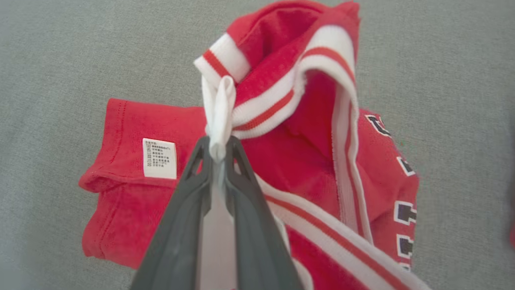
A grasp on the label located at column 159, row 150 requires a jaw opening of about 26 millimetres.
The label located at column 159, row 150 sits 201 millimetres from the camera.
